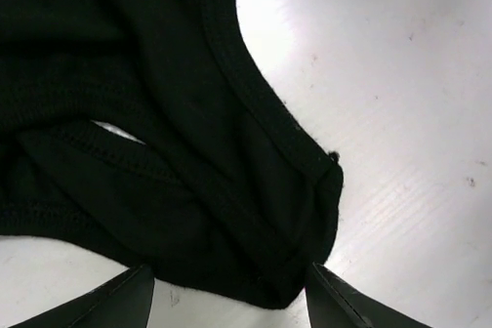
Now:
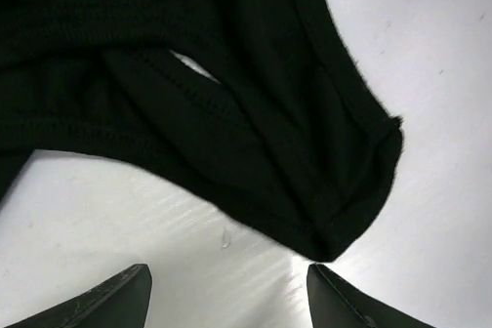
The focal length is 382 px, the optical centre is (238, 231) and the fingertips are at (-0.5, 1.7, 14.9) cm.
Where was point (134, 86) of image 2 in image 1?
[54, 163]
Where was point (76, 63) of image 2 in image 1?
out of view
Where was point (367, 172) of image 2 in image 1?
[311, 213]
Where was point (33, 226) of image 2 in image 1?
out of view
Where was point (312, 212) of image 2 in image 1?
[259, 262]
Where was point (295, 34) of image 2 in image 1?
[217, 84]
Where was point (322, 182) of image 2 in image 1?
[264, 229]
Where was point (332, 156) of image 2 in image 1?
[269, 204]
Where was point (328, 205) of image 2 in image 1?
[274, 252]
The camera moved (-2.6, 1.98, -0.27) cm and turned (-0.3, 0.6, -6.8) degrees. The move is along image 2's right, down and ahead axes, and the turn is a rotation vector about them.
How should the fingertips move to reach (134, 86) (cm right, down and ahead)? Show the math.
Match in image 1: (54, 163)
Lens distortion: small
Without the rotation = (54, 163) rotated by (0.3, -0.6, 6.8) degrees = (58, 139)
Disparity in x = 58 - 134 = -76 px
Pixels from centre = 58 - 238 = -180 px
Depth = (focal length * move right - pixels from centre * move ahead) / disparity = (382 * (-2.6) - (-180) * (-0.27)) / (-76) = (-993.2 - 48.6) / (-76) = -1041.8 / (-76) = 13.7 cm
Right of the camera = (x - centre x) * depth / focal length = (134 - 238) * 13.7 / 382 = -3.7 cm
Down from the camera = (y - centre y) * depth / focal length = (86 - 231) * 13.7 / 382 = -5.2 cm
Offset = (right, down, depth) - fingertips = (-3.7, -5.2, 13.7) - (-0.5, 1.7, 14.9) = (-3.2, -6.9, -1.2) cm
Between the fingers? no
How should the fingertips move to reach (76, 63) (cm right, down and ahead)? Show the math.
Match in image 1: out of view, so can't triangulate
Depth ≈ 13.3 cm
Right of the camera = (x - centre x) * depth / focal length = (76 - 238) * 13.3 / 382 = -5.6 cm
Down from the camera = (y - centre y) * depth / focal length = (63 - 231) * 13.3 / 382 = -5.8 cm
Offset = (right, down, depth) - fingertips = (-5.6, -5.8, 13.3) - (-0.5, 1.7, 14.9) = (-5.1, -7.5, -1.6) cm
Between the fingers? no
